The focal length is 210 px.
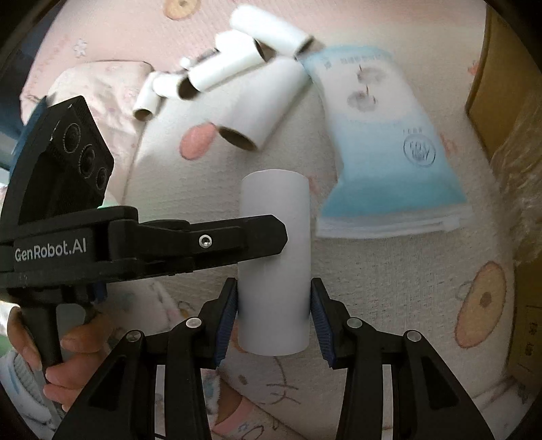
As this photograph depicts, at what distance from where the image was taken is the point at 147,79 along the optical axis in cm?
27.0

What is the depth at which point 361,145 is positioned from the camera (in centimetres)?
10.7

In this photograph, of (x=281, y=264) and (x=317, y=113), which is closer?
(x=281, y=264)

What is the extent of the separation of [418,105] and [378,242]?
3.86 inches

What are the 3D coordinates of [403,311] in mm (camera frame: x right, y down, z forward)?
(88, 57, 113)

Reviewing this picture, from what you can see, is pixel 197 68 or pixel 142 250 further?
pixel 197 68

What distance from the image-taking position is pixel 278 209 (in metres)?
0.107

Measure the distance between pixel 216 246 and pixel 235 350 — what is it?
0.123 meters

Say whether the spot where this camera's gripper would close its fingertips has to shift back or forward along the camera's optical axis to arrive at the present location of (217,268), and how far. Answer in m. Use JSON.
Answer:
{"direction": "forward", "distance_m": 0.044}

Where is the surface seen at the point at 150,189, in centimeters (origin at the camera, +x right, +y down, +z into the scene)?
(-15.7, -4.9, 23.8)

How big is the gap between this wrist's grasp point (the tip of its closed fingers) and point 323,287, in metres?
0.036

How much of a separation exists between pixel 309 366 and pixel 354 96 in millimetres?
192

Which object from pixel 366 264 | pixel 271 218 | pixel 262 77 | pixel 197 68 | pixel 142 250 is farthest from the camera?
pixel 197 68

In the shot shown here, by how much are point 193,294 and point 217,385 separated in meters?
0.089

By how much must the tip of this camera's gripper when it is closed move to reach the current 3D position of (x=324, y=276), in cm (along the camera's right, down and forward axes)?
(3.5, -0.2, 1.0)

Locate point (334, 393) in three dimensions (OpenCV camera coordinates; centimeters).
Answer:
(4.7, 12.5, 11.5)

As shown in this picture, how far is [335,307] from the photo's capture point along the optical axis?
3.48 inches

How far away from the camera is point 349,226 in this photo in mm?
132

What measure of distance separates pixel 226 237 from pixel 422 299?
0.130m

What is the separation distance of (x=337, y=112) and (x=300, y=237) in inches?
3.38

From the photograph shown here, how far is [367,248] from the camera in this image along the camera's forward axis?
0.132 m

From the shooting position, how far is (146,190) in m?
0.241

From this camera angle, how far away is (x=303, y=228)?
11.1 cm

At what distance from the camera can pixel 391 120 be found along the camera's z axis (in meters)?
0.100

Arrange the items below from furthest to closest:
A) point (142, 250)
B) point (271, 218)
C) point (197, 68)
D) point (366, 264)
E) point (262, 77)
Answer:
point (197, 68) → point (262, 77) → point (366, 264) → point (271, 218) → point (142, 250)

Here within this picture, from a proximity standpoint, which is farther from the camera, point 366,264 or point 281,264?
point 366,264

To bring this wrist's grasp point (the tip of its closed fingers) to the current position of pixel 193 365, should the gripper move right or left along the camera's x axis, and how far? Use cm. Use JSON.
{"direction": "left", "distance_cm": 2.7}
